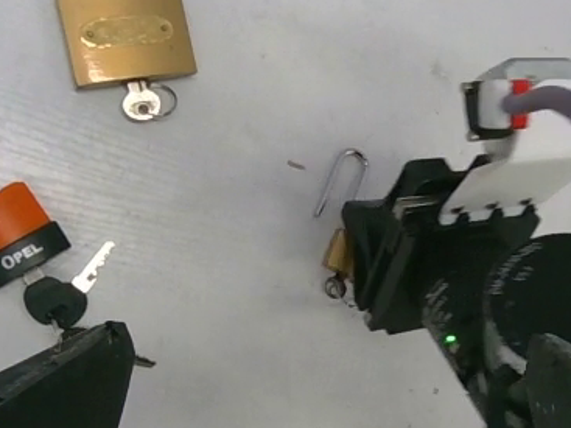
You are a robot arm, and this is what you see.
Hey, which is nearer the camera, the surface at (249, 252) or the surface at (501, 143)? surface at (501, 143)
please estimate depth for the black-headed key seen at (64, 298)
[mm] 365
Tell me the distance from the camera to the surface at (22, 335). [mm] 369
